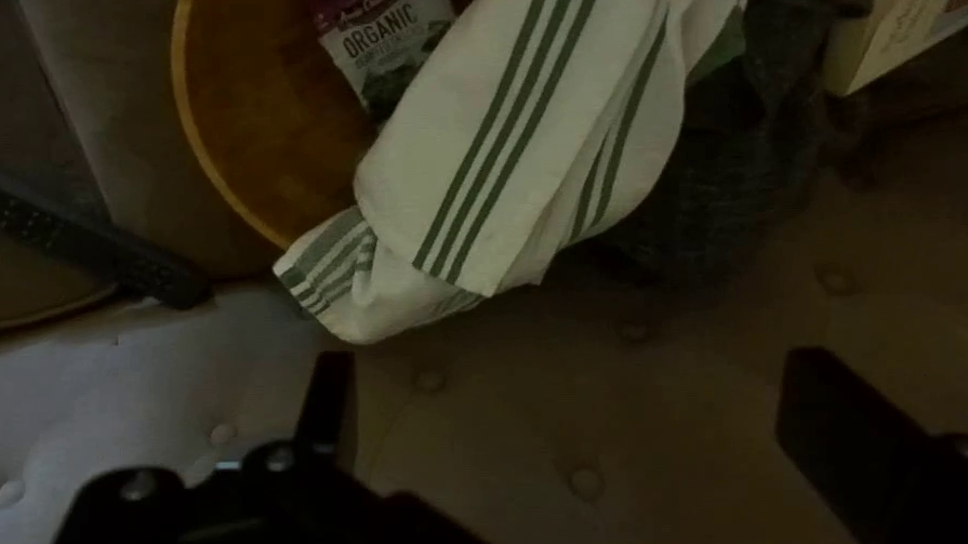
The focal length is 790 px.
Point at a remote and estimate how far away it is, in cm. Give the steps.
Pixel: (84, 235)
Edge pixels: (76, 268), (101, 220)
Size in pixels = sqrt((101 - 76)^2 + (268 - 220)^2) = 54 px
True size: about 4.5 cm
Distance from the camera = focal length * true size / size in pixels = 790 * 4.5 / 54 = 65.8 cm
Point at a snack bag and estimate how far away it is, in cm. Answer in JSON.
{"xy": [383, 18], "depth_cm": 52.1}
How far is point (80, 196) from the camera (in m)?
0.620
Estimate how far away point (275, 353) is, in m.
0.631
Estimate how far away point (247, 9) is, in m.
0.498
